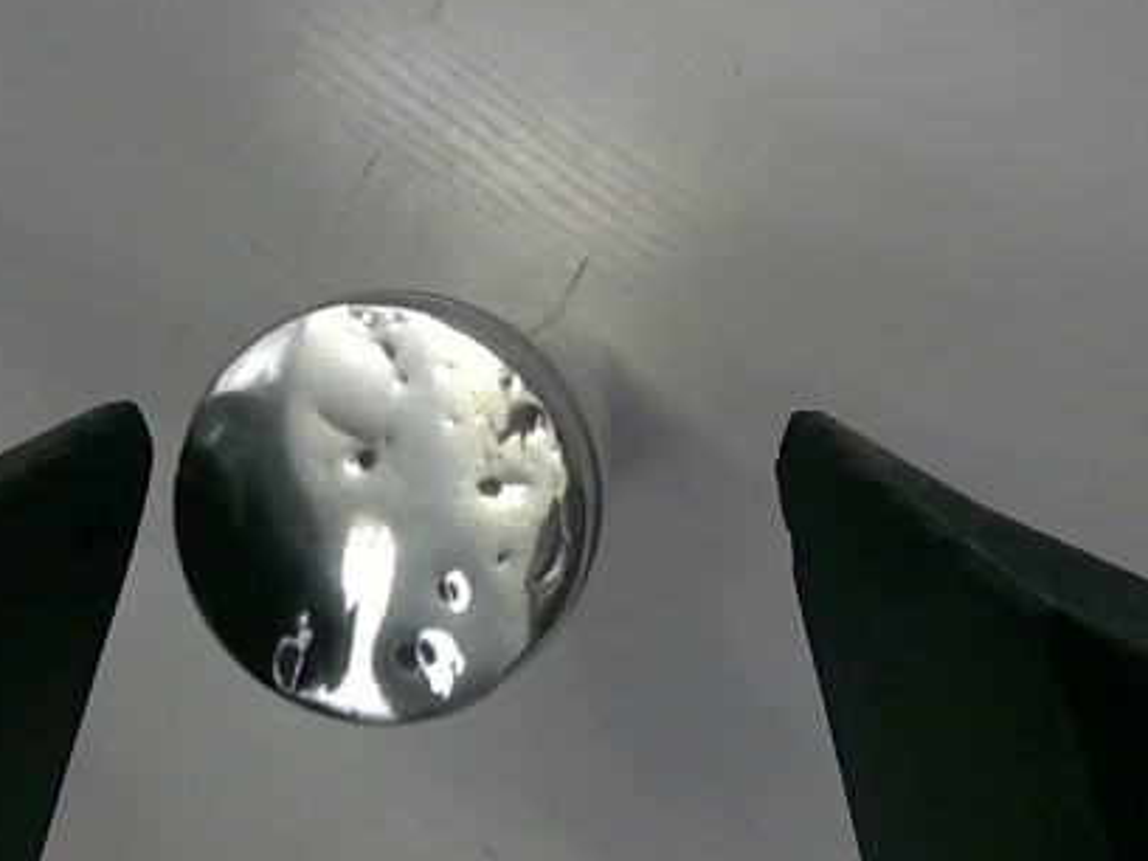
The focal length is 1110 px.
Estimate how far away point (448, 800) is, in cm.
28.5
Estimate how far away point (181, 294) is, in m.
0.298
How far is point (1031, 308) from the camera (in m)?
0.265
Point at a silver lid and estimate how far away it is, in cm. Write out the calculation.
Position in the image: (392, 468)
Opposite edges: (239, 357), (533, 651)
Apparent size = sqrt((533 - 239)^2 + (651 - 357)^2) = 416 px
Real size: about 5.3 cm
Depth = focal length * real size / apparent size = 1110 * 5.3 / 416 = 14.1 cm
